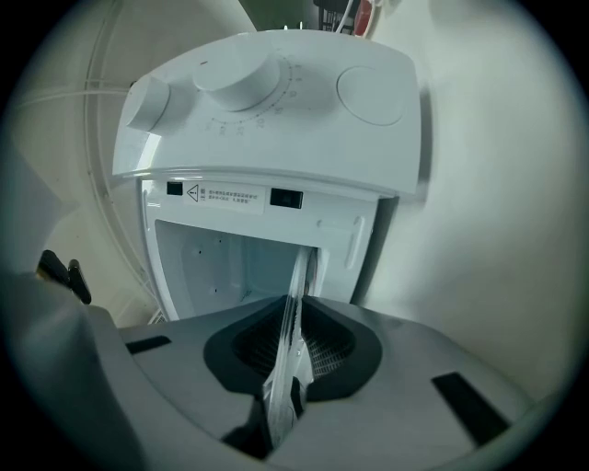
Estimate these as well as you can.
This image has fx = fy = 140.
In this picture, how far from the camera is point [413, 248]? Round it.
7 cm
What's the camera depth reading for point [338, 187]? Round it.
8 cm
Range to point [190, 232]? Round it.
17 cm
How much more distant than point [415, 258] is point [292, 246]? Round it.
29 cm
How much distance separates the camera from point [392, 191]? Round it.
6 cm
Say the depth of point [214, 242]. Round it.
25 cm
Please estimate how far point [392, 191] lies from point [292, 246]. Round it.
32 cm
